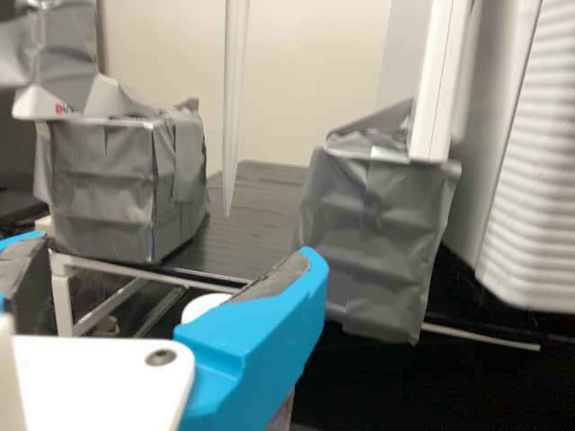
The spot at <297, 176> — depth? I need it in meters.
0.682
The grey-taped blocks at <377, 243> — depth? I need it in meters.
0.239
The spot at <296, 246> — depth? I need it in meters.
0.255
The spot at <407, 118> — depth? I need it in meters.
0.289
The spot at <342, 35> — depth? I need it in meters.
0.843
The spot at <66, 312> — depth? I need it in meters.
0.353
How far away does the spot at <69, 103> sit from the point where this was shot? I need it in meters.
0.296
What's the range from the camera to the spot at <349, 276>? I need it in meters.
0.251
